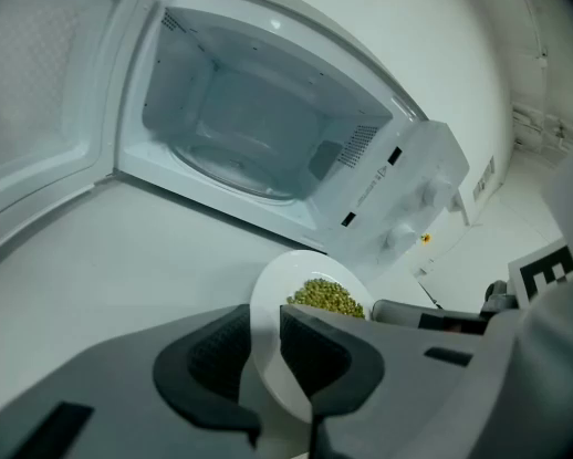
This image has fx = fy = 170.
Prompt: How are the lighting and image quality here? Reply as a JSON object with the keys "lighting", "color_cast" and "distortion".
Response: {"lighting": "dim to moderate, with darker edges", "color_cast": "cool, slightly green-blue", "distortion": "strong wide-angle curving"}

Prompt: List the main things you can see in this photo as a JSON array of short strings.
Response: ["open white microwave", "microwave turntable", "microwave control knobs", "white plate", "small green pieces like peas", "gripper with black jaws", "black-and-white printed marker", "white wall"]

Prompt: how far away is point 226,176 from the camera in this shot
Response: 22.3 cm

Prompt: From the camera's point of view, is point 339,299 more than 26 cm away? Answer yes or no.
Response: no

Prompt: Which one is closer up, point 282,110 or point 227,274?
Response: point 227,274

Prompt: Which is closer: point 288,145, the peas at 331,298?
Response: the peas at 331,298

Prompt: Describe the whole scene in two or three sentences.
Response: A white microwave stands with its door open and nothing on its turntable, on a white surface. In front of it is a white plate holding a pile of small green pieces that look like peas. The dark-tipped jaws of a gripper reach in from the bottom of the view.

